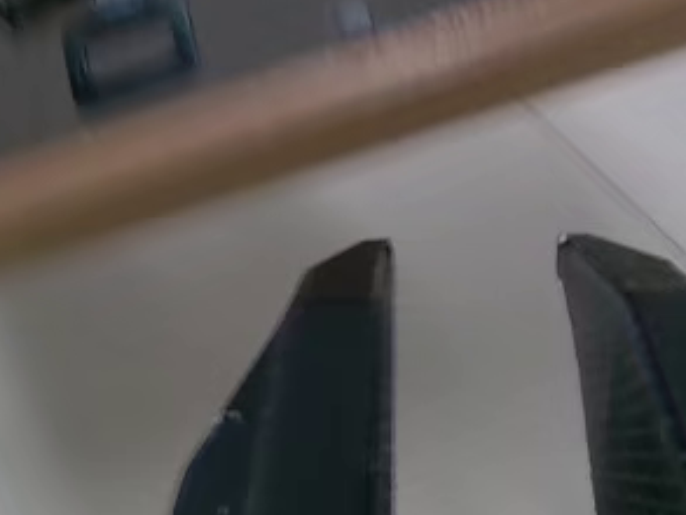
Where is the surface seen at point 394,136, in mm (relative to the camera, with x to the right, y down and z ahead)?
(7, -17, 128)

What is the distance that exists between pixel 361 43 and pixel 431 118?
1.4 centimetres

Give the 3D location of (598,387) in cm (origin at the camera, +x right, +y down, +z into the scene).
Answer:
(2.2, 1.1, 8.1)

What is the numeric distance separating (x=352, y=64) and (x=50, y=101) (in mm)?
42

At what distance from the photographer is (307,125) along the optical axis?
12.4 cm

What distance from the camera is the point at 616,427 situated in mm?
75

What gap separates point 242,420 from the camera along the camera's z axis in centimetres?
7.2

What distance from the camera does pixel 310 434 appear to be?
2.69 inches

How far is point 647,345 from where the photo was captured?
7.1 centimetres

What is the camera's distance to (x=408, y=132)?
12.7cm

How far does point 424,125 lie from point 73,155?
0.163 feet

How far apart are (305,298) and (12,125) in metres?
0.064

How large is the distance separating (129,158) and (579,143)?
0.617 feet

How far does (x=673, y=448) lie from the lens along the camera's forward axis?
64 mm

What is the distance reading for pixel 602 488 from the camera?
8.1cm

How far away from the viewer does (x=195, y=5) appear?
13.0 centimetres

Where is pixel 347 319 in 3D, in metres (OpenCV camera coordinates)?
(0.001, 0.005, 0.079)
